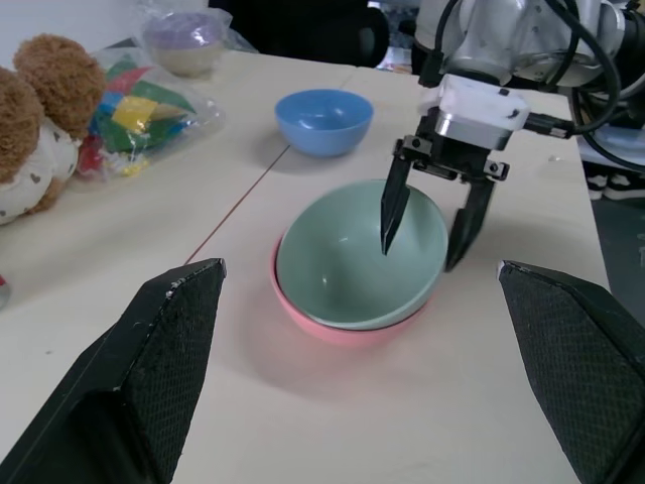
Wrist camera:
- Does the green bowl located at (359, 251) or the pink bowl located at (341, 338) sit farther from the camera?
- the green bowl
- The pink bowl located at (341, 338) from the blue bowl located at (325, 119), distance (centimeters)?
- 34.4 cm
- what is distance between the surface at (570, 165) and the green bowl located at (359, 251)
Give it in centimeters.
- 34.1 cm
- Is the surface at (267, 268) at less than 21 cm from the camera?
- no
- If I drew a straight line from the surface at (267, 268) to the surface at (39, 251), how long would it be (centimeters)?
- 21.6 cm
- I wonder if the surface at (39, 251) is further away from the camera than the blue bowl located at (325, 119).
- no
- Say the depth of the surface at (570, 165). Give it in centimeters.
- 49.2 cm
